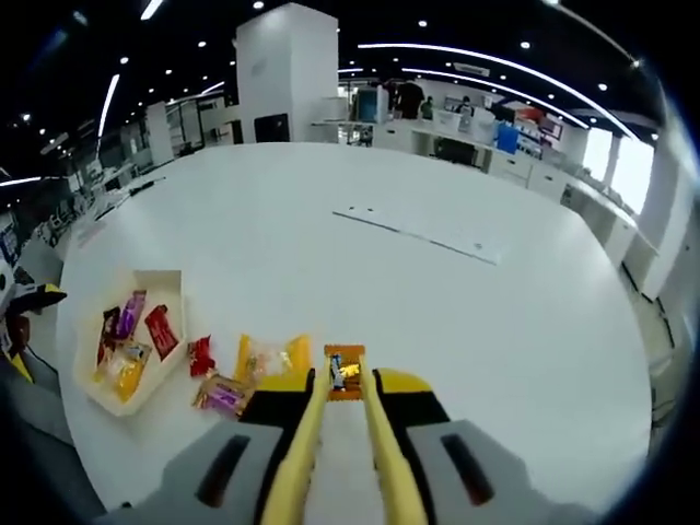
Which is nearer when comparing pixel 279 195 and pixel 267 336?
pixel 267 336

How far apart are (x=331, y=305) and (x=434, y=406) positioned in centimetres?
18.4

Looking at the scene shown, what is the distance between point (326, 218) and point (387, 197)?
6.11 inches

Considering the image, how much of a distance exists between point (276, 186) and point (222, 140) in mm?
6405

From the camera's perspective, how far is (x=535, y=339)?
193mm

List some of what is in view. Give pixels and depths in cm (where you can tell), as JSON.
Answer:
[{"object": "tray", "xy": [175, 324], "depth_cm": 20.7}, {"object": "orange candy", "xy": [345, 371]}]

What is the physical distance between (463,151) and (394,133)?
1152 mm

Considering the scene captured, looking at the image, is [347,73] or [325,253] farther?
[347,73]

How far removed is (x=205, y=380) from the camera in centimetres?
15.7

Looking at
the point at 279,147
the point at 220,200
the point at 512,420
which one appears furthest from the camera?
the point at 279,147

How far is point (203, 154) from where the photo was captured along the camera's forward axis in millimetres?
1109

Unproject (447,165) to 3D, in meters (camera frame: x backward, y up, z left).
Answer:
(-0.722, 0.376, -0.374)

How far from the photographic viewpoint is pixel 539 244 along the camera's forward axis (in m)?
0.345

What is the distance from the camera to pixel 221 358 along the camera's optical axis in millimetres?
190

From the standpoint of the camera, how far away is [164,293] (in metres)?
0.238

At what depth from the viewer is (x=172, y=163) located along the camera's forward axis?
1.133m

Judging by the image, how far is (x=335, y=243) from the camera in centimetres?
33.4

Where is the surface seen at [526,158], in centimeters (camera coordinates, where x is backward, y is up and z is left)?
(-147.5, 104.4, -170.8)
